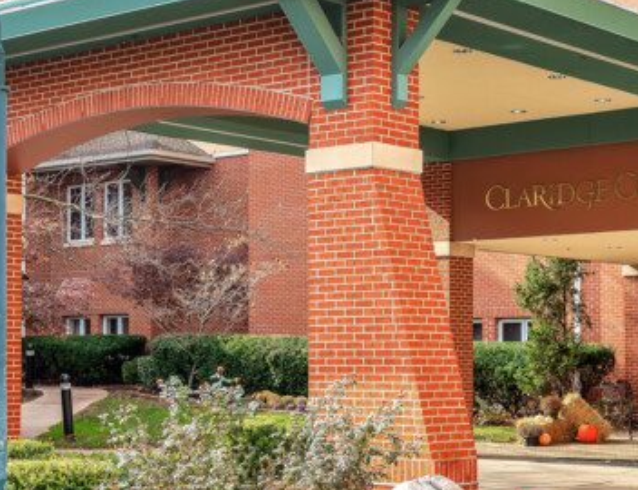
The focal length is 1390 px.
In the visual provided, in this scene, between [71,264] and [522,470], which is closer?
[522,470]

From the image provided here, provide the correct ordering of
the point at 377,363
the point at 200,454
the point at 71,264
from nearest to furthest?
1. the point at 200,454
2. the point at 377,363
3. the point at 71,264

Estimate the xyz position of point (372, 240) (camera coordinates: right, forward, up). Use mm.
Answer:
(449, 11682, 38)

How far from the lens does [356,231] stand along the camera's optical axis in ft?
38.7

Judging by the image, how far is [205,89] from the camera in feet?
42.5

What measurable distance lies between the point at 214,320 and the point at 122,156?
15.3ft

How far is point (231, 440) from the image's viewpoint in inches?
416

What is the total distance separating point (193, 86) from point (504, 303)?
2007cm

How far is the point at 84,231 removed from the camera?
121 ft

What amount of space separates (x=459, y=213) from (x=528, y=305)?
6770 millimetres

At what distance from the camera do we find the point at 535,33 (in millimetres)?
13055

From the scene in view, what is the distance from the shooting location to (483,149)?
66.7ft

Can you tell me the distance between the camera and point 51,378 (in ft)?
116

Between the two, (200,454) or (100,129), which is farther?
(100,129)

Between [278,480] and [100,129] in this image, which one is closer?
[278,480]

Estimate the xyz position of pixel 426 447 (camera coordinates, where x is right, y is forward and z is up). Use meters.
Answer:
(0.88, 11.40, -1.65)

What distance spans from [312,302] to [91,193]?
26.1 m

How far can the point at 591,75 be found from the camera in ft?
50.1

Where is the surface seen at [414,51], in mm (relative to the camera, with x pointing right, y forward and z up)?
(802, 11703, 1628)

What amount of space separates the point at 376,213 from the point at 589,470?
931 cm

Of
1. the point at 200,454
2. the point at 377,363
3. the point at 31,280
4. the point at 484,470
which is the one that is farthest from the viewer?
the point at 31,280

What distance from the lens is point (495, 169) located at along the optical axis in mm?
20575

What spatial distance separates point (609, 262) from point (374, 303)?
16.8 metres
